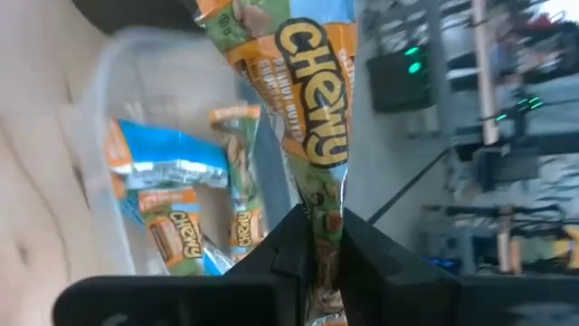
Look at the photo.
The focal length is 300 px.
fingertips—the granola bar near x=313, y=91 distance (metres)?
0.053
